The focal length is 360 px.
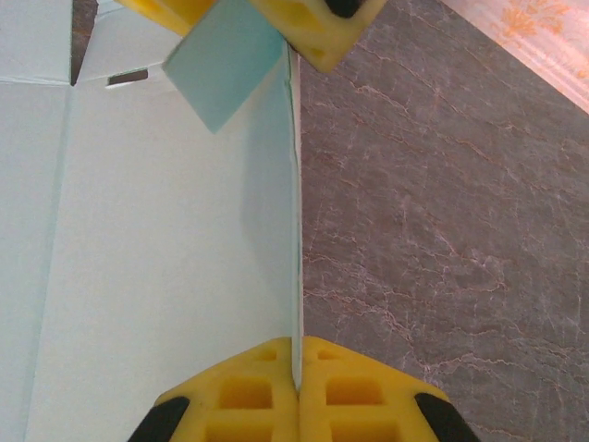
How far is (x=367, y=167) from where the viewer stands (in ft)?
0.739

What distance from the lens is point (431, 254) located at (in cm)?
21.6

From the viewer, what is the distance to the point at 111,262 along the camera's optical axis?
13.3cm

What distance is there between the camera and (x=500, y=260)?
231 millimetres

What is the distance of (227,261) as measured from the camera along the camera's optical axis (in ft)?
0.408

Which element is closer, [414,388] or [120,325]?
[414,388]

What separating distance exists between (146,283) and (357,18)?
11.1cm

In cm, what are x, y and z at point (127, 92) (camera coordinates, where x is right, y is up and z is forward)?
(-6.8, 5.2, 14.6)

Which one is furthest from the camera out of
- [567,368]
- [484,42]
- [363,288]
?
[484,42]

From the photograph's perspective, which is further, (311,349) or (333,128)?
(333,128)

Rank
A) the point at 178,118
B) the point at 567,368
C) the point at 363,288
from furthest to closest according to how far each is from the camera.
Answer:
the point at 567,368 → the point at 363,288 → the point at 178,118

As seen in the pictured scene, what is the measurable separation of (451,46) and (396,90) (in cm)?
9.0

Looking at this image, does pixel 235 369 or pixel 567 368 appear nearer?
pixel 235 369

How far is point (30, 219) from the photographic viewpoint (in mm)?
138

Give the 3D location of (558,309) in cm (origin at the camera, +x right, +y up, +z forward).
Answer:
(17.0, -5.7, 23.0)

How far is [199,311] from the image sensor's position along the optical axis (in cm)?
12.5

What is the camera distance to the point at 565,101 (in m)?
0.324

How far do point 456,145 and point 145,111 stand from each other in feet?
0.689

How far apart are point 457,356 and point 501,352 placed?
32 mm

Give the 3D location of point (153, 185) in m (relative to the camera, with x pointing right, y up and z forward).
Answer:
(-0.054, 0.013, 0.137)

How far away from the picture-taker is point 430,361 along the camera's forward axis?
190 mm

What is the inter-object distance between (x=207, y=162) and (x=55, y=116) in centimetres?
7.1

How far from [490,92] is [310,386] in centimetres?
30.8
